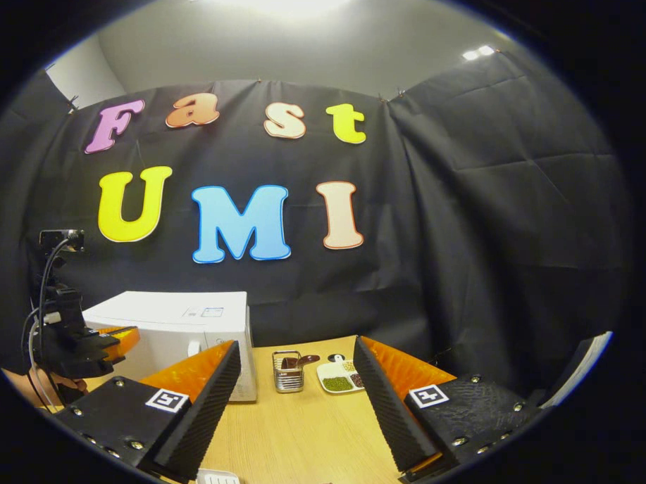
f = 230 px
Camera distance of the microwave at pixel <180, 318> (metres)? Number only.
0.366
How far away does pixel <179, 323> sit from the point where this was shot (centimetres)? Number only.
33.5
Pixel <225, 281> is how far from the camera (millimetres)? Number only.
692
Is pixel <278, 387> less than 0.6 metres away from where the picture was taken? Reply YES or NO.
YES
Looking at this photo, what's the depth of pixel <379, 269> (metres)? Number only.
0.891
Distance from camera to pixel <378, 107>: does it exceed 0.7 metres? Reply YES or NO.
YES
